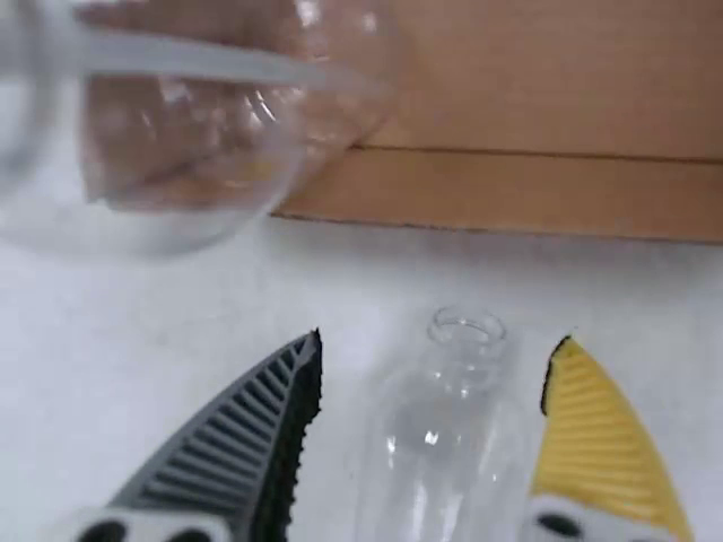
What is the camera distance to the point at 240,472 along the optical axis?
0.087m

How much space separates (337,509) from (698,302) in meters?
0.136

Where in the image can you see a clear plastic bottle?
(443,453)

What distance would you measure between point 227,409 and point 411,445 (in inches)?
3.48

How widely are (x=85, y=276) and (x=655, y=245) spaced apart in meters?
0.171

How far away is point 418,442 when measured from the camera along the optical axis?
16.9 cm

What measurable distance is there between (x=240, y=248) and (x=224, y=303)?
0.020 meters

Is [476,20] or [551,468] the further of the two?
[476,20]

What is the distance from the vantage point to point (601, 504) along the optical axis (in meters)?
0.078

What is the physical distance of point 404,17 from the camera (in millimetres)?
129

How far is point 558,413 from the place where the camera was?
0.099m

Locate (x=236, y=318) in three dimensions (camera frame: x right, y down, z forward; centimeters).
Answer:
(-4.0, 1.5, 16.3)

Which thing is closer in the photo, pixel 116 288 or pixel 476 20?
pixel 476 20

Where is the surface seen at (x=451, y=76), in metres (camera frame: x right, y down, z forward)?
(0.023, -0.051, 0.133)

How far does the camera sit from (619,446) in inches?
3.47

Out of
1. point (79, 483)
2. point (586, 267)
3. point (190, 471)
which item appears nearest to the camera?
point (190, 471)

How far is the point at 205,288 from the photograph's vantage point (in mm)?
160

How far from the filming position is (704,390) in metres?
0.151
